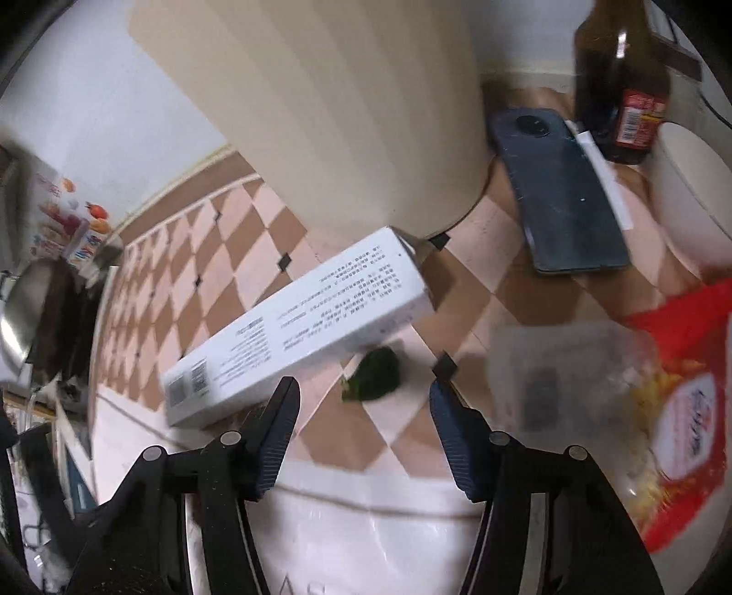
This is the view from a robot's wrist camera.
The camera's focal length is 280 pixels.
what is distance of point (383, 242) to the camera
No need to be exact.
15 cm
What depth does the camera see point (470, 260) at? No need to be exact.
17 cm
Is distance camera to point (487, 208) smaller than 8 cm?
no
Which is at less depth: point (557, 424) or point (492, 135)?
point (557, 424)
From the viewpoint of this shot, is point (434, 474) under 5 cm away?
no
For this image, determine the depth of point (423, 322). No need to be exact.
16 cm
